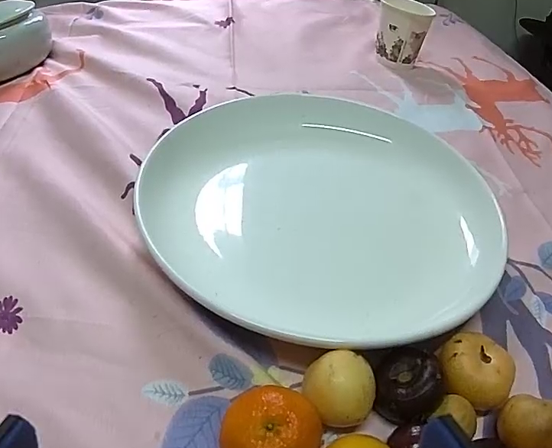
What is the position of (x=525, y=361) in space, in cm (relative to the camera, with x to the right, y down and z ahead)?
(16.3, 8.2, 26.2)

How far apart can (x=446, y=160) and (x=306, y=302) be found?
0.602ft

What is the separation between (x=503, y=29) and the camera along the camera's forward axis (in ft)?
4.20

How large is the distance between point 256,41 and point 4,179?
0.37 meters

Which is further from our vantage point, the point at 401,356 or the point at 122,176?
the point at 122,176

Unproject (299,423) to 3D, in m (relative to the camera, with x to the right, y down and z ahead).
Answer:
(0.011, 0.085, 0.189)

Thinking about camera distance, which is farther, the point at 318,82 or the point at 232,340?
the point at 318,82

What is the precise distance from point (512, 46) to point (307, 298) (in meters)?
1.44

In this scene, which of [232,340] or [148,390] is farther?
[232,340]

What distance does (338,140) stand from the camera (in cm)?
40.1

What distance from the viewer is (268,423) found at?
7.32 inches

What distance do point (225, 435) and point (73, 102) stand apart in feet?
1.24

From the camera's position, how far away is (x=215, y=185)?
34.9 centimetres

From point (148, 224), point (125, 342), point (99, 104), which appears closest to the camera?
point (125, 342)

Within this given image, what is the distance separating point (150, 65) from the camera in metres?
0.53

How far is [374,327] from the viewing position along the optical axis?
10.46 inches

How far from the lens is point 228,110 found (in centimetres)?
38.5

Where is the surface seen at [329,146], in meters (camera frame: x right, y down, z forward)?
(0.046, -0.067, 0.398)

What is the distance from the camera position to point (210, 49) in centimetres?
56.4

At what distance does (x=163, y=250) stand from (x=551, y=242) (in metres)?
0.31

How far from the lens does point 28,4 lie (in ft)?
1.65

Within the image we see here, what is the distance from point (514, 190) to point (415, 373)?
0.824 ft

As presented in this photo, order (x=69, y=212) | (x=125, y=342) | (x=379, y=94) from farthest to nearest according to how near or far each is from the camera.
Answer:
1. (x=379, y=94)
2. (x=69, y=212)
3. (x=125, y=342)
